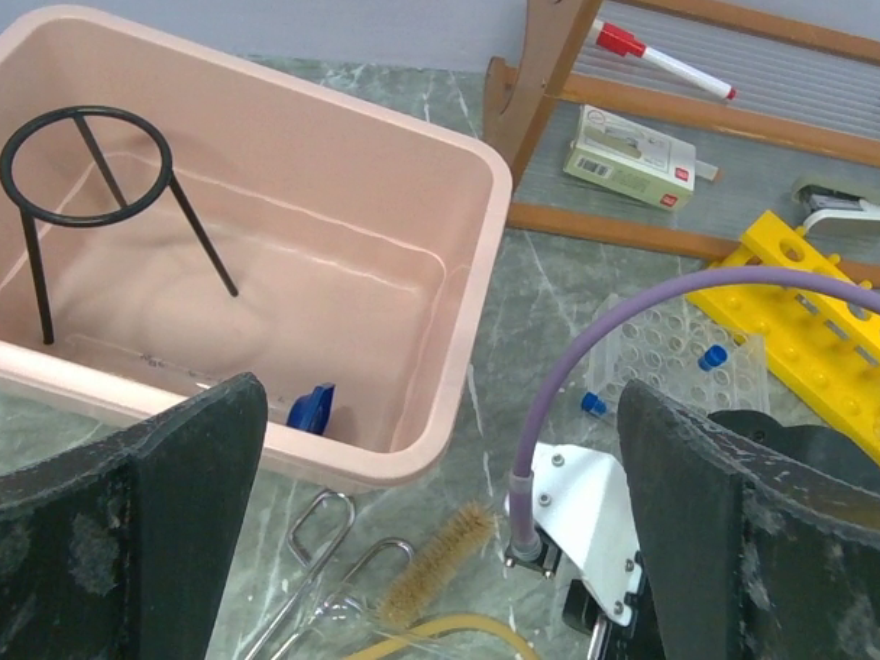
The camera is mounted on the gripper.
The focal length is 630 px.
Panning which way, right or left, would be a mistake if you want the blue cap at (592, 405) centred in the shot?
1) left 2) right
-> 1
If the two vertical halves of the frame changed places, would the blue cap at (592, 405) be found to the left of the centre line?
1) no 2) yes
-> 2
